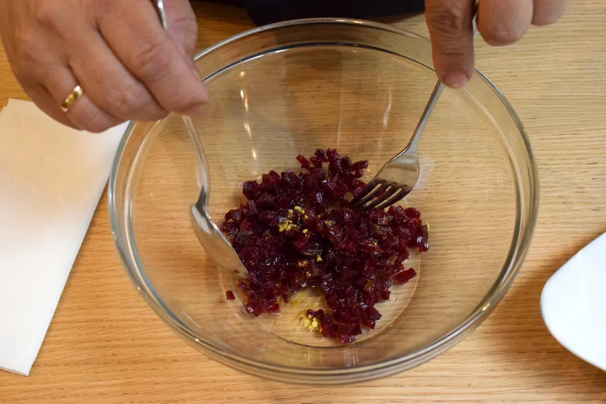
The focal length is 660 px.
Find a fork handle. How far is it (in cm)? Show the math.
Pixel: (434, 99)
Endpoints: (403, 154), (477, 2)
Apparent size = sqrt((477 - 403)^2 + (154 - 2)^2) = 169 px
Actual size ≈ 9.4 cm
Distance = focal length * actual size / apparent size = 660 * 9.4 / 169 = 36.7 cm
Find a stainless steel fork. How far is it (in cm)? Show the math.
Pixel: (401, 162)
Endpoints: (370, 207), (476, 4)
Apparent size = sqrt((476 - 370)^2 + (207 - 4)^2) = 229 px
Actual size ≈ 13.6 cm
Distance = focal length * actual size / apparent size = 660 * 13.6 / 229 = 39.2 cm
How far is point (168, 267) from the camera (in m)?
0.371
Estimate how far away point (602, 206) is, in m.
0.397
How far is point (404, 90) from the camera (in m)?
0.418
